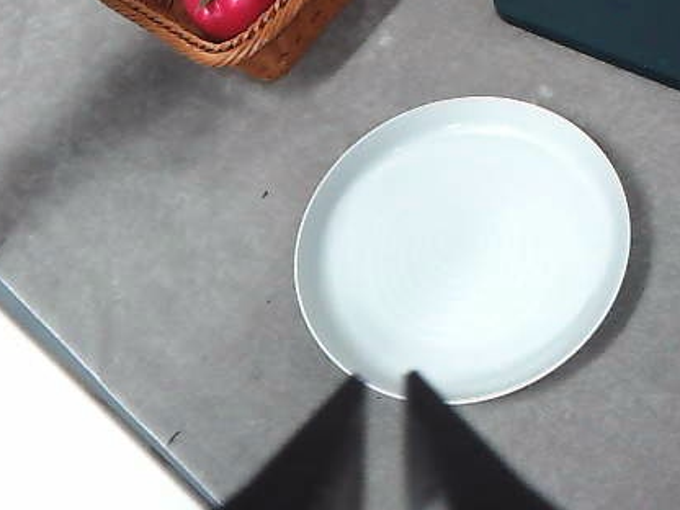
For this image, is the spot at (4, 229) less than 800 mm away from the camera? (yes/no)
yes
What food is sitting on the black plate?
The plate is white, and it's empty.
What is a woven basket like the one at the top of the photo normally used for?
Holding or carrying things
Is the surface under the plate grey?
Yes, it is grey.
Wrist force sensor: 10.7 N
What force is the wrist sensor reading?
10.7 N
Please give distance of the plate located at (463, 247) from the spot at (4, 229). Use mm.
344 mm
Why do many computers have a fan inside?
The fan moves air over hot parts to keep them from overheating.
